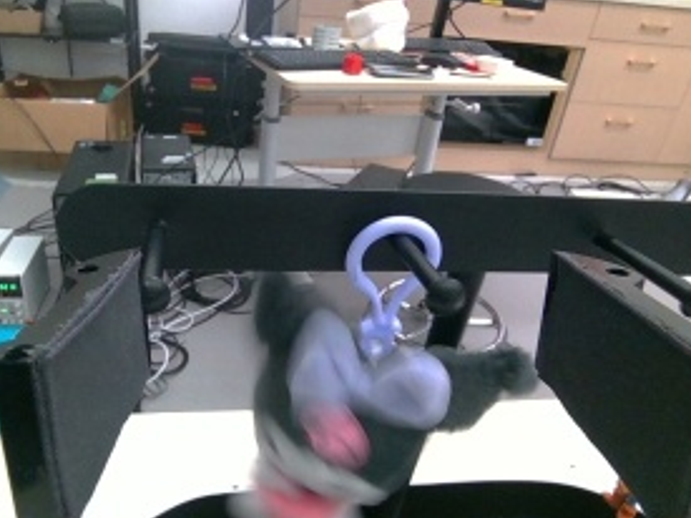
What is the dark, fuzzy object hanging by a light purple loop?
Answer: A plush toy
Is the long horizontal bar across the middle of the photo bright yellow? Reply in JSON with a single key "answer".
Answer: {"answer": "no"}
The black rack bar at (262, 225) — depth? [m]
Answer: The camera is 0.15m from the black rack bar at (262, 225).
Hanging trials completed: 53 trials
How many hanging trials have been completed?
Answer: 53 hanging trials have been completed.
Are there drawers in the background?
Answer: Yes, there are wooden drawers with handles in the background.
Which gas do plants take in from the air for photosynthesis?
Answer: Plants take in carbon dioxide for photosynthesis.
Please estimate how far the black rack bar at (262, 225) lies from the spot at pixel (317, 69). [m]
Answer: I'd say 1.21m.
